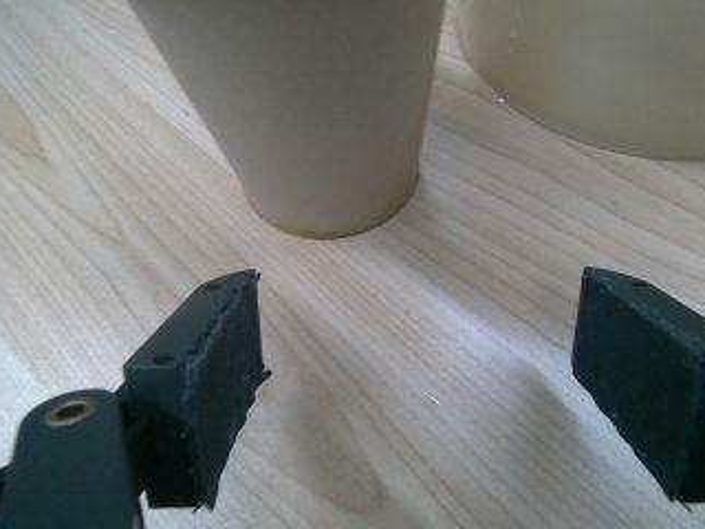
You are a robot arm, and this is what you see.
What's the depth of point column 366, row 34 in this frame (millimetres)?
83 millimetres.
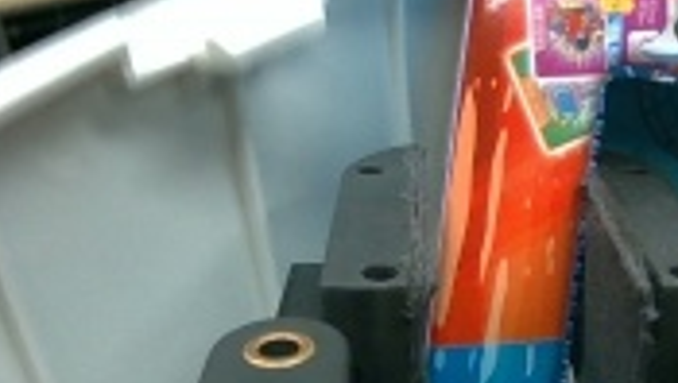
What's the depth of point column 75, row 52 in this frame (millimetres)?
85 millimetres.
